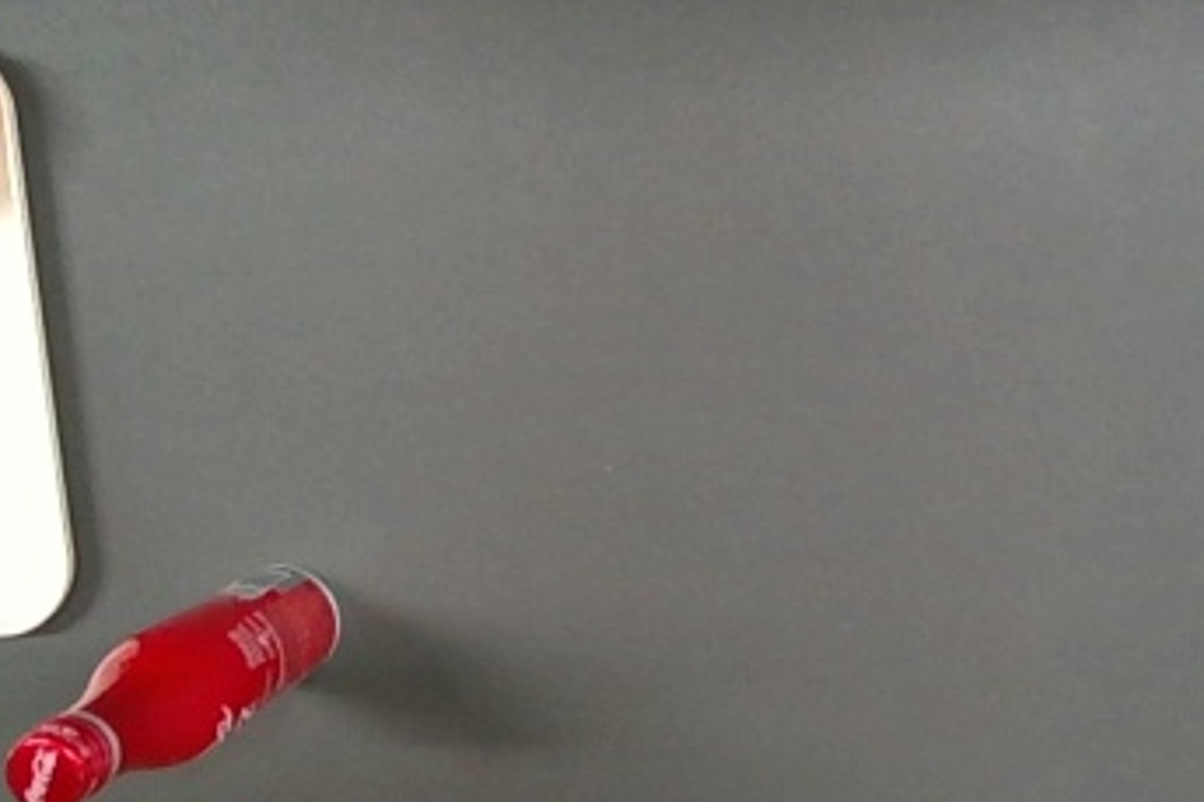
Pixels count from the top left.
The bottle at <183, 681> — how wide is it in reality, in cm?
About 4.9 centimetres
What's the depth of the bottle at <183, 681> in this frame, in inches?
About 19.4 inches
